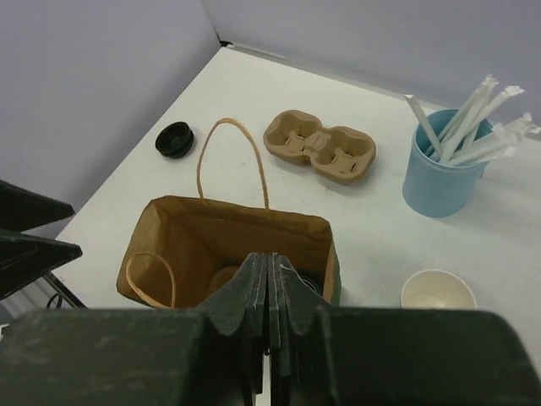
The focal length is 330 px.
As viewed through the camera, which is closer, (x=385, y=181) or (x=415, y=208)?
(x=415, y=208)

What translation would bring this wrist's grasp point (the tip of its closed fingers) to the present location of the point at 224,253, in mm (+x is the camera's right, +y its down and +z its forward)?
(-65, 60, 362)

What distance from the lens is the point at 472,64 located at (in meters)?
0.574

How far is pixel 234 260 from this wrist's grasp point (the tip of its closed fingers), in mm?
390

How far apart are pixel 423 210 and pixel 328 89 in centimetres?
35.8

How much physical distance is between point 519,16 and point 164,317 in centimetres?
64.0

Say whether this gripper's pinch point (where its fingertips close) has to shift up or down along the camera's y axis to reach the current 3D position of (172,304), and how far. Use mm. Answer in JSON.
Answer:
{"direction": "down", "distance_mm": 103}

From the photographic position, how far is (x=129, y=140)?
0.842 m

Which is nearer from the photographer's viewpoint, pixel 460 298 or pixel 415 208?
pixel 460 298

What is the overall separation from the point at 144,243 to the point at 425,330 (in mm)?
383

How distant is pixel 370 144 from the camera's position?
1.956 ft

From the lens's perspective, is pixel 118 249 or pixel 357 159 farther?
pixel 118 249

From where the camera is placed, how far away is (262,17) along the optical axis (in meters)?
0.774

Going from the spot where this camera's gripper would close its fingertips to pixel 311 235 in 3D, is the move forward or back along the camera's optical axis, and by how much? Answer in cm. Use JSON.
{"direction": "forward", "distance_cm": 21.8}

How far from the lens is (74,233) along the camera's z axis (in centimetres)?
74.0

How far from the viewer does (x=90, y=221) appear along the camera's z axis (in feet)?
2.447

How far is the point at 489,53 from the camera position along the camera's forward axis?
0.543 metres

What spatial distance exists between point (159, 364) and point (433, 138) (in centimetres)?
53.3

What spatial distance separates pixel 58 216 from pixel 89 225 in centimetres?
40.6

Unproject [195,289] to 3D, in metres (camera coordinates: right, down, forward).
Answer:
(-0.109, 0.131, 0.497)

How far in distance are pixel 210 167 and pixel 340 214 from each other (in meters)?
0.303

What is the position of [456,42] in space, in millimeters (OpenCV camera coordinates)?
(319, -271, 560)

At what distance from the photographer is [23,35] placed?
576 millimetres

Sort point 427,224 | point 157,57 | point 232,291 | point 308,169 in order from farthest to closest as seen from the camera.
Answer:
point 157,57, point 308,169, point 427,224, point 232,291

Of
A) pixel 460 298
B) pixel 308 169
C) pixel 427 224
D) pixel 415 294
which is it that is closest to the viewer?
pixel 460 298

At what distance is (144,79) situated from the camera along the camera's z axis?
80.7 centimetres

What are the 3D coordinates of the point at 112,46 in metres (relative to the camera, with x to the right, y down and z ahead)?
(-0.336, -0.334, 0.707)
